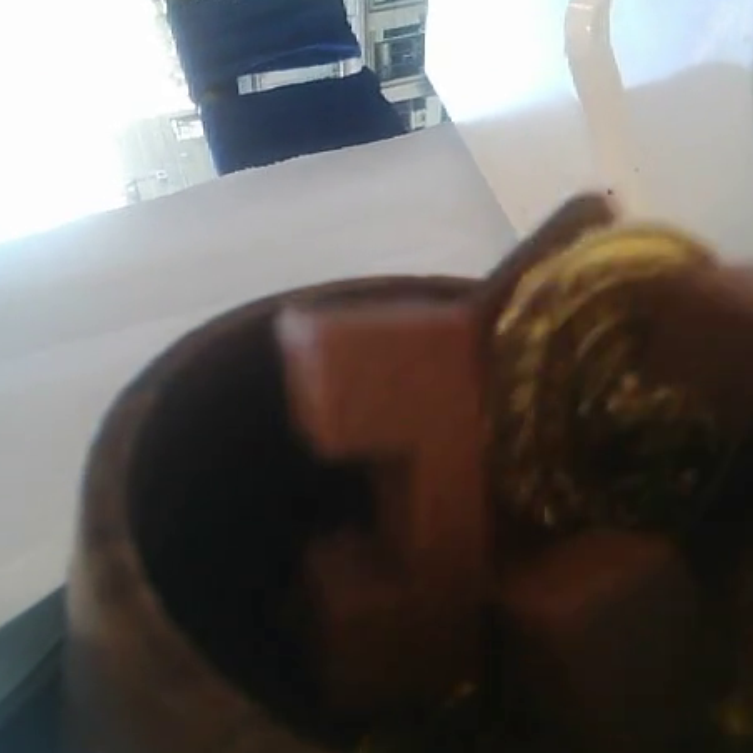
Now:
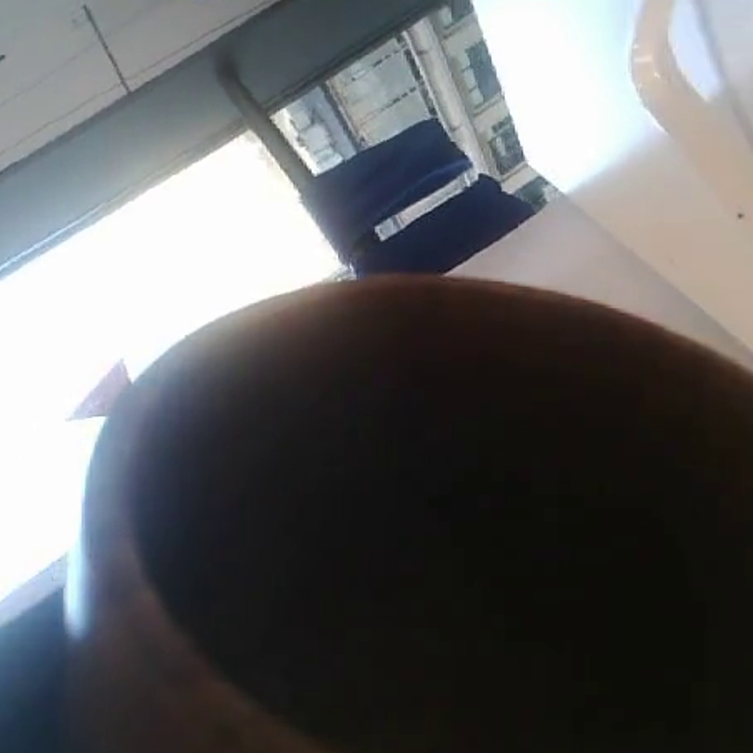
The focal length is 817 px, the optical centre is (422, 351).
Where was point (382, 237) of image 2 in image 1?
[242, 90]
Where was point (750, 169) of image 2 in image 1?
[637, 160]
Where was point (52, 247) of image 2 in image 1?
out of view
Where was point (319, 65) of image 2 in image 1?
out of view
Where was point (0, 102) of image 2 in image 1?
out of view
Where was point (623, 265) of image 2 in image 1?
[481, 210]
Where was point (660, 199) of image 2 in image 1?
[541, 158]
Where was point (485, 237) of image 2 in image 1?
[348, 133]
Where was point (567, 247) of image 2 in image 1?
[435, 172]
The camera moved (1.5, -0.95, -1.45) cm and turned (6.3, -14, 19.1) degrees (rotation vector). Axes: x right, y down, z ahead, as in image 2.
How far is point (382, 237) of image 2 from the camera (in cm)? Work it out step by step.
In image 1: (242, 90)
Lens distortion: small
Corrected for the turn = (242, 90) rotated by (-6.3, 14, -19.1) degrees = (387, 228)
Parallax in y = 228 - 237 = -9 px, too small to triangulate
Depth: about 152.2 cm
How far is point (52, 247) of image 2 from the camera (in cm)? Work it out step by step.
In image 1: out of view, so can't triangulate
Depth: about 228.8 cm
